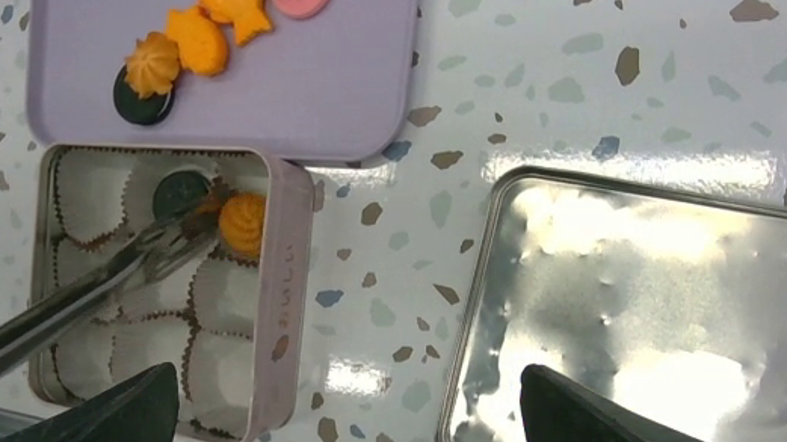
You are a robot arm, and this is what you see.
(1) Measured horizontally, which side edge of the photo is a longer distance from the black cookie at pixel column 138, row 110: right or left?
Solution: right
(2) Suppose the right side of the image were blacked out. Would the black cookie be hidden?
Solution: no
